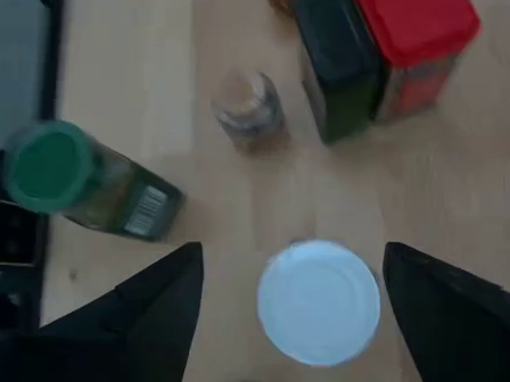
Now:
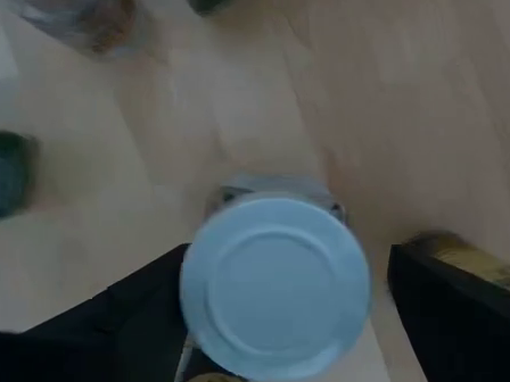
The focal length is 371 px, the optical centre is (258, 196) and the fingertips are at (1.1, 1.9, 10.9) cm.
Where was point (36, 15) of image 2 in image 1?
[227, 120]
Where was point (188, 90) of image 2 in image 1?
[302, 189]
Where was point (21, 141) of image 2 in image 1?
[179, 195]
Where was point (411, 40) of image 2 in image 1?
[480, 196]
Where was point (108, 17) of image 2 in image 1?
[268, 133]
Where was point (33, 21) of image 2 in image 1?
[223, 123]
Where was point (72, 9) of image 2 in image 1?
[248, 123]
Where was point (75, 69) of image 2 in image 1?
[230, 158]
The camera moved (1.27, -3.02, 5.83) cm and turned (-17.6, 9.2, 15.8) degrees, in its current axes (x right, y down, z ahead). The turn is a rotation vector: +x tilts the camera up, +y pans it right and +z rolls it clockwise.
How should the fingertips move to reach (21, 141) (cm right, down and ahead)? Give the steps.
Same point in image 1: (179, 195)
Lens distortion: small
With the camera's turn undone = (179, 195) rotated by (17.6, -9.2, -15.8) degrees = (96, 109)
Parallax in x = 96 - 21 = 75 px
Pixels from centre = 96 - 258 = -162 px
Depth = (focal length * move right - pixels from centre * move ahead) / parallax = (371 * 1.27 - (-162) * 5.83) / 75 = (471.17 - (-944.46)) / 75 = 1415.63 / 75 = 18.9 cm
Right of the camera ≈ -12.3 cm
Down from the camera ≈ -2.8 cm
From the fingertips = (right, down, depth) - fingertips = (-12.3, -2.8, 18.9) - (1.1, 1.9, 10.9) = (-13.4, -4.7, 8.0) cm
Between the fingers? no
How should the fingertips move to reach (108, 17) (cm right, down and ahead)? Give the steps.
Same point in image 1: (268, 133)
Lens distortion: small
With the camera's turn undone = (268, 133) rotated by (17.6, -9.2, -15.8) degrees = (169, 13)
Parallax in x = 169 - 108 = 61 px
Pixels from centre = 169 - 258 = -89 px
Depth = (focal length * move right - pixels from centre * move ahead) / parallax = (371 * 1.27 - (-89) * 5.83) / 61 = (471.17 - (-518.87)) / 61 = 990.04 / 61 = 16.2 cm
Right of the camera = (x - centre x) * depth / focal length = (108 - 258) * 16.2 / 371 = -6.5 cm
Down from the camera = (y - centre y) * depth / focal length = (17 - 196) * 16.2 / 371 = -7.8 cm
From the fingertips = (right, down, depth) - fingertips = (-6.5, -7.8, 16.2) - (1.1, 1.9, 10.9) = (-7.6, -9.7, 5.3) cm
Between the fingers? no
